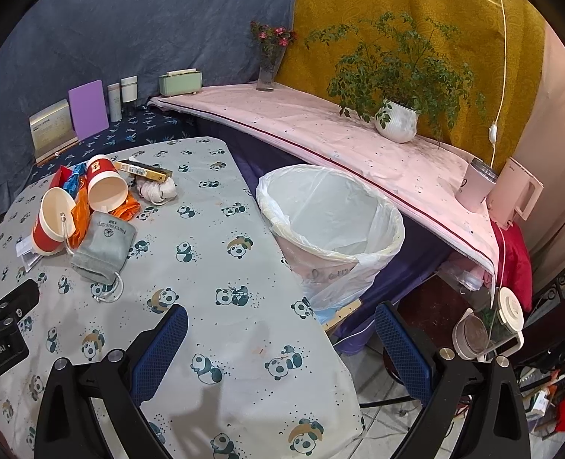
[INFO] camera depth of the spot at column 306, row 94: 44.9 in
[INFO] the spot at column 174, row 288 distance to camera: 9.1 in
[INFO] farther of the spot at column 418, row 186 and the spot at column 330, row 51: the spot at column 330, row 51
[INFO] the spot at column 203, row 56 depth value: 35.7 in
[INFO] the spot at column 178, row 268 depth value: 9.9 in
